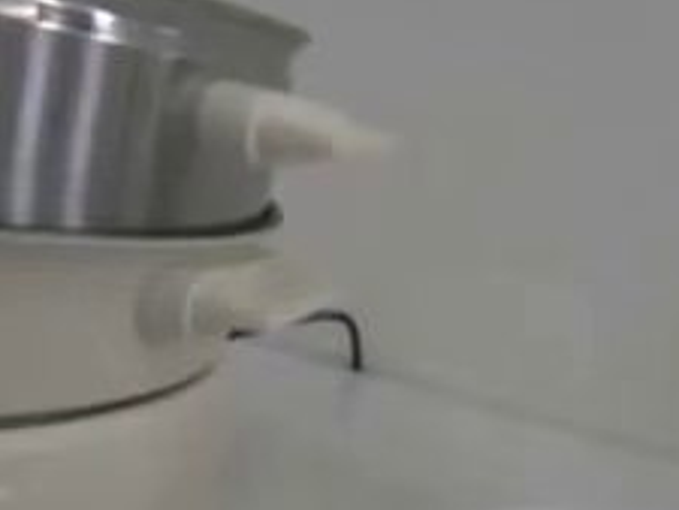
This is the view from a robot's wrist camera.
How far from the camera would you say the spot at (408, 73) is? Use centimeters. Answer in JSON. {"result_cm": 73}
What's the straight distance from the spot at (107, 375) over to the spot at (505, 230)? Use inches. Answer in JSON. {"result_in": 17}
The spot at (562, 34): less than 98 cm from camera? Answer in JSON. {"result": true}
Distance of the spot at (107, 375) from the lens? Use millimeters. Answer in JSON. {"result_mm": 331}
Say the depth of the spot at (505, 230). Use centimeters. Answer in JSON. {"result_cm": 71}
